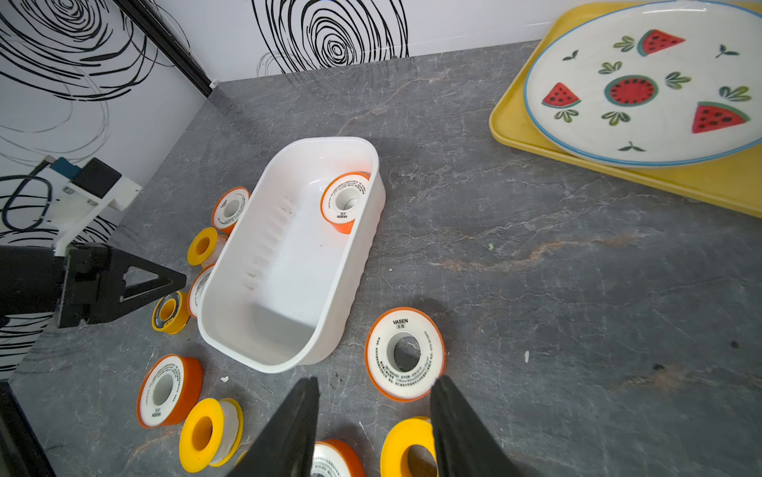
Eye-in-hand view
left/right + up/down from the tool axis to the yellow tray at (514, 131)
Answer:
Right by 159 mm; up by 53 mm.
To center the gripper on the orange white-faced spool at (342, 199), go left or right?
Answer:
Left.
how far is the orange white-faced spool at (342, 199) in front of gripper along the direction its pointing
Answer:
Around 255 mm.
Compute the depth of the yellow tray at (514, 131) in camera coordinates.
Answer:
Around 303 mm.
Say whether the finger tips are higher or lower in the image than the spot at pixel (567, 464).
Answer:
Higher.
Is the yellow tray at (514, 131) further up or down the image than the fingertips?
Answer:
Up.
